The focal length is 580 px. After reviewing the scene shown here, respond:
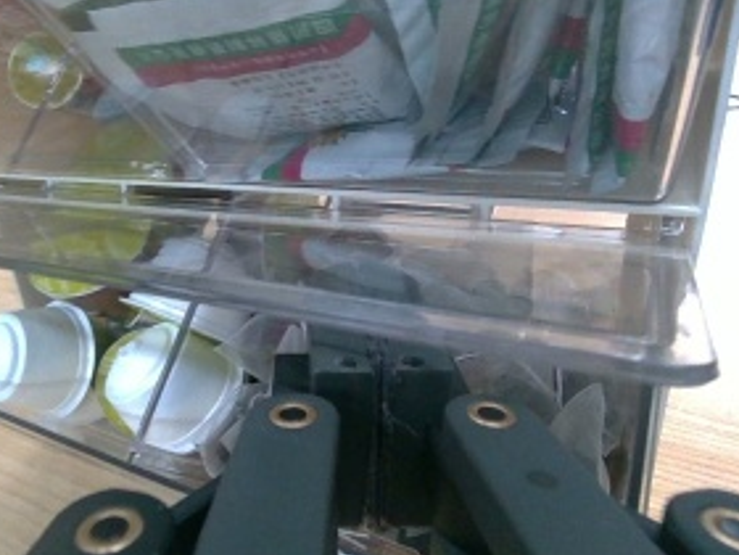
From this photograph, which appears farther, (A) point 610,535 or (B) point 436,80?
(B) point 436,80

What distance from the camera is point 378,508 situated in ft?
0.273

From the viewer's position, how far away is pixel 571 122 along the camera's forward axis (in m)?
0.131

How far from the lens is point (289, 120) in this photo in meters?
0.153

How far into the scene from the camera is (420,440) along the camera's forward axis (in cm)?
8.1

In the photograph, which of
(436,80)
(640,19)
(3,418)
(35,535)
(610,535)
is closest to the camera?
(610,535)

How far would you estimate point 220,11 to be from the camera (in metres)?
0.113

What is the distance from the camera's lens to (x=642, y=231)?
12.6 centimetres

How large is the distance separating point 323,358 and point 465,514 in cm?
2.8

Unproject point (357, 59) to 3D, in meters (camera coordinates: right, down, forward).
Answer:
(-0.003, -0.047, 0.124)

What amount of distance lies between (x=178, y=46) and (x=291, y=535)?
0.113 meters

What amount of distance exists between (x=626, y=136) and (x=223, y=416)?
0.490ft

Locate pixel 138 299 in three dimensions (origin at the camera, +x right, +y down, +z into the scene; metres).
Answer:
(-0.083, 0.008, 0.199)

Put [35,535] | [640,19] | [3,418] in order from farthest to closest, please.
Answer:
1. [35,535]
2. [3,418]
3. [640,19]

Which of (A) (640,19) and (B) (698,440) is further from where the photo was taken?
(B) (698,440)

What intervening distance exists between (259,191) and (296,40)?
0.061 meters

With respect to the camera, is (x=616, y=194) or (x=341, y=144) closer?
(x=616, y=194)

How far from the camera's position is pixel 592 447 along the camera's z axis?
0.137m

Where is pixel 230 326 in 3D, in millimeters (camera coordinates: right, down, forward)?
(-49, 17, 198)

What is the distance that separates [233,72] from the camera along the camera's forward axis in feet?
0.439

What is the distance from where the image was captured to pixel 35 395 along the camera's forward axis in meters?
0.219

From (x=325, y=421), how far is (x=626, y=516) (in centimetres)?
3.3

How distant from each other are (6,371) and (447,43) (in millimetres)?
202
